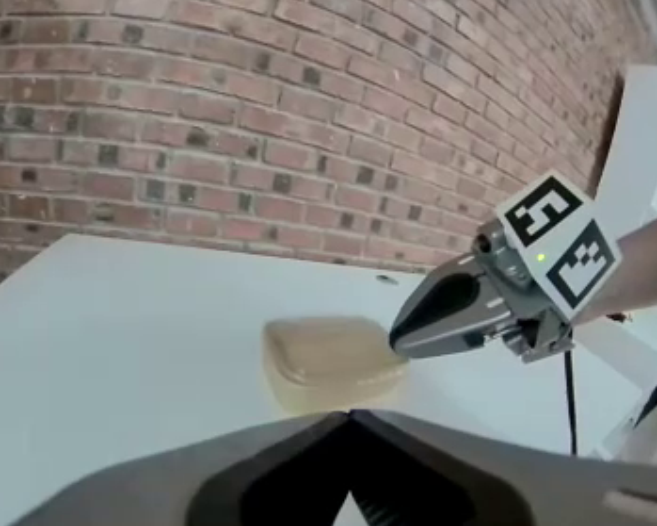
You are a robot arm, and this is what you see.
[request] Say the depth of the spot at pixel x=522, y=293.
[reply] Approximately 18.4 cm.
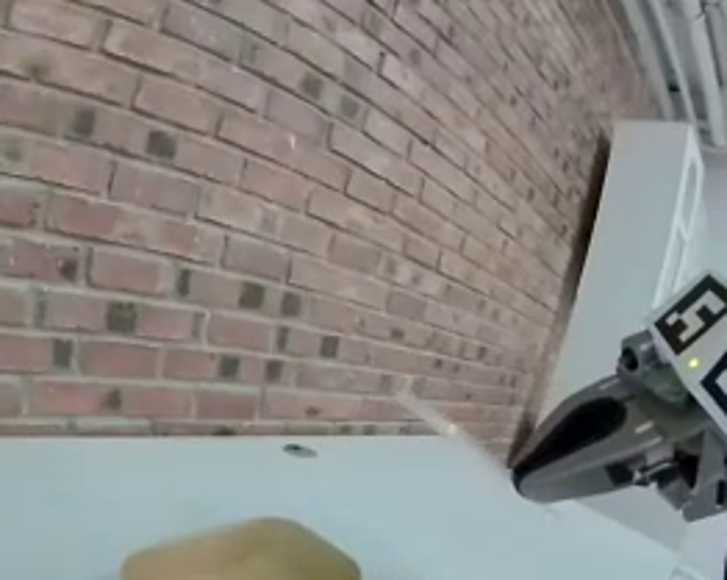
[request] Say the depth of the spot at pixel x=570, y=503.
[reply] Approximately 71.6 cm.
